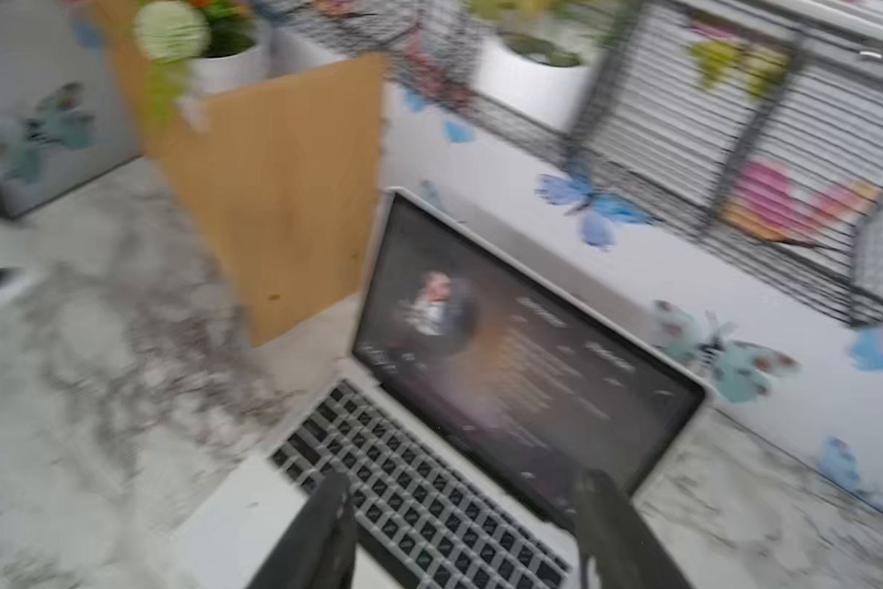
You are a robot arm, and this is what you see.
Operator: What lateral correction lines the TCP up with the laptop (centimetres)? Answer in JSON. Positive means left.
Robot: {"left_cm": -3}
Operator: Along the direction of approach, how far does the laptop lie ahead of the tips (centimetres)? Answer in JSON.
Robot: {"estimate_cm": 27}
